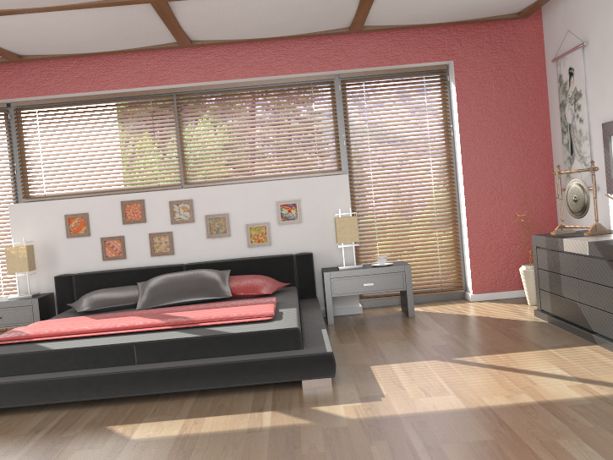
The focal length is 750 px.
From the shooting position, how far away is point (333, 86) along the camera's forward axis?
665 cm

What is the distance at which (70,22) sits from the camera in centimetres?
505

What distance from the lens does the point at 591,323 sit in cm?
455

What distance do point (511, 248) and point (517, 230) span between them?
0.54 feet

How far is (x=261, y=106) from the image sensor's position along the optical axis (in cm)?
671

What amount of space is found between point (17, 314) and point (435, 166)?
3.77 metres

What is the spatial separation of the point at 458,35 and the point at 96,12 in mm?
3118

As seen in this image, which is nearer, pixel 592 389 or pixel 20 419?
pixel 592 389

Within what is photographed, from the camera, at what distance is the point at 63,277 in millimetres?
6198

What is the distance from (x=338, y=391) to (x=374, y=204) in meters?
3.05

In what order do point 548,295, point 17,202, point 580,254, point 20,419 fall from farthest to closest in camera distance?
1. point 17,202
2. point 548,295
3. point 580,254
4. point 20,419

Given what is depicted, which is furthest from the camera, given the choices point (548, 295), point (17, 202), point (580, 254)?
point (17, 202)

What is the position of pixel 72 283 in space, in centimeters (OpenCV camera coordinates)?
(-194, 44, 620)

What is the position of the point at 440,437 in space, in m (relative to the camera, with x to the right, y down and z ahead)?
(0.54, 0.84, 3.02)

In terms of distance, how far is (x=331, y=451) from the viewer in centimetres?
297

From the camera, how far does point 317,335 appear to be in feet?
14.8

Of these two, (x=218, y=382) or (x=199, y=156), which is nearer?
(x=218, y=382)

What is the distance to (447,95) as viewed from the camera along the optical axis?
6.68 metres

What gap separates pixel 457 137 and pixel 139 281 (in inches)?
118

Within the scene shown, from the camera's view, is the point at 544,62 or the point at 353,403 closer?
the point at 353,403

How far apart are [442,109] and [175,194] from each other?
97.2 inches

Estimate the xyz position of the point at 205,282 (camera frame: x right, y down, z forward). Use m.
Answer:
(-0.76, 0.39, 5.65)

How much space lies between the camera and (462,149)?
21.4 ft
